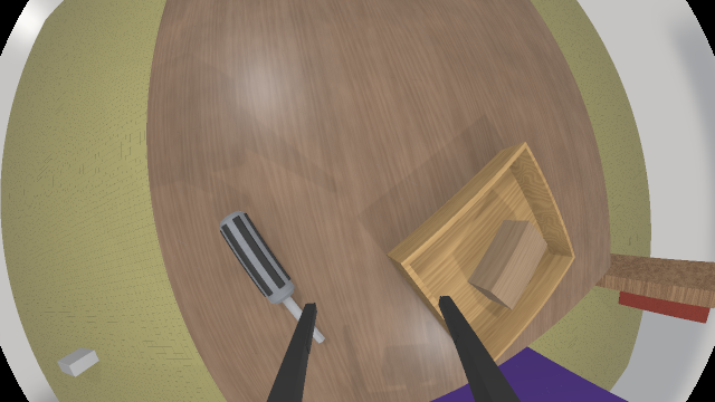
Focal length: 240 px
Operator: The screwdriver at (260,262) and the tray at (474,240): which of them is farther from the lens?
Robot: the tray
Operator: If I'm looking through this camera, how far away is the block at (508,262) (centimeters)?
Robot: approx. 18.0 centimeters
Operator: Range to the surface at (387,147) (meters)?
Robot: approx. 0.212 meters
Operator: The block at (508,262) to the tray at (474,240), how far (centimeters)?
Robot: approx. 4.5 centimeters
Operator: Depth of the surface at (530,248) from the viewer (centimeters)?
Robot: approx. 18.5 centimeters
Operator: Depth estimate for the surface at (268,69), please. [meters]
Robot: approx. 0.200 meters
